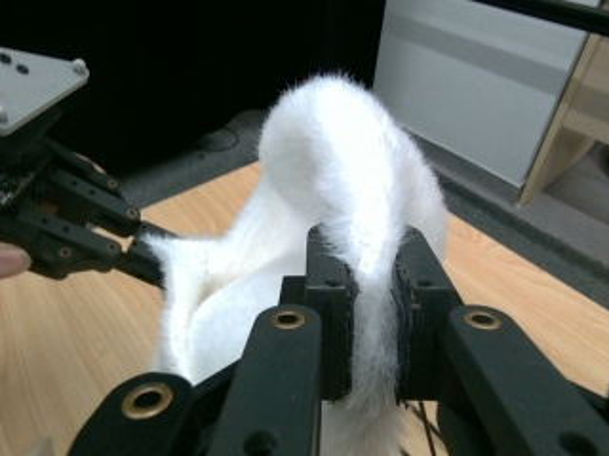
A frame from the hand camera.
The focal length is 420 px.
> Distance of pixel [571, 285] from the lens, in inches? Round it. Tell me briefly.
Maybe 46in.
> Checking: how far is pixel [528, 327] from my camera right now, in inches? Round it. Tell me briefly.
15in.
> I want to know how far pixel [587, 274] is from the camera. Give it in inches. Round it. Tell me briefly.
That's 47in.
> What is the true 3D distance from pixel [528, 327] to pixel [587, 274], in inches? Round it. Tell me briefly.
Looks like 41in.
